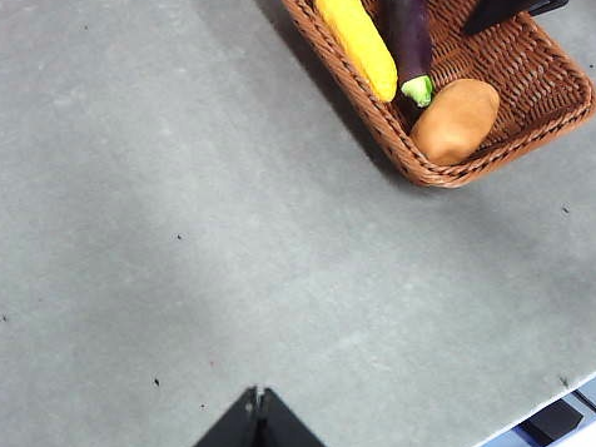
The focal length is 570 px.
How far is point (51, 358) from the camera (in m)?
0.420
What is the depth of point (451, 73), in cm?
54.8
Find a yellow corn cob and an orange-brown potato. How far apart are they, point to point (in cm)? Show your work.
Yellow corn cob: pixel (356, 39), depth ~ 49.1 cm
Orange-brown potato: pixel (456, 120), depth ~ 46.3 cm
Gap in the image plane ~ 10.9 cm
Depth gap = 49.1 - 46.3 = 2.8 cm
Straight-line distance = sqrt(gap in the image plane**2 + depth gap**2) = sqrt(10.9**2 + 2.8**2) = 11.3 cm
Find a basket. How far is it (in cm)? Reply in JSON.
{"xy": [512, 144], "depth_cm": 42.9}
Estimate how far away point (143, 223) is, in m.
0.470
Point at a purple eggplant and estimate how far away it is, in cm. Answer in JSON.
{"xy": [411, 34], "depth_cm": 50.0}
